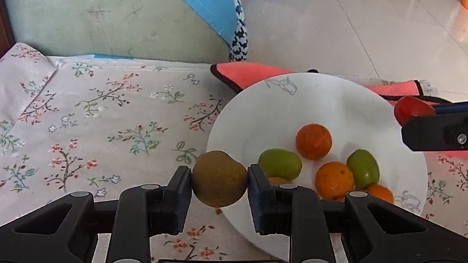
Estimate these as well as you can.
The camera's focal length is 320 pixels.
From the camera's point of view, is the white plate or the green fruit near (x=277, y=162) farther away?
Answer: The white plate
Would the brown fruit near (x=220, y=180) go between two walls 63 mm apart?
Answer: Yes
